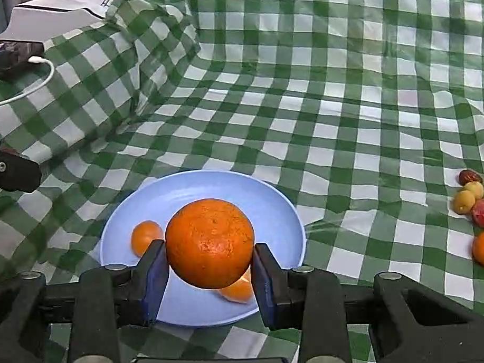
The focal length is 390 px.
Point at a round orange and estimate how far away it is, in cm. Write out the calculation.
Pixel: (210, 250)
Edges: (165, 244), (254, 244)
Span in the image = 254 − 165 = 89 px
True span ≈ 3.0 cm
Depth = focal length × true span / span in the image = 390 × 3.0 / 89 = 13.1 cm
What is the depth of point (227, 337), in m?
0.313
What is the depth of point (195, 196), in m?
0.448
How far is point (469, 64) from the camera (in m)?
0.549
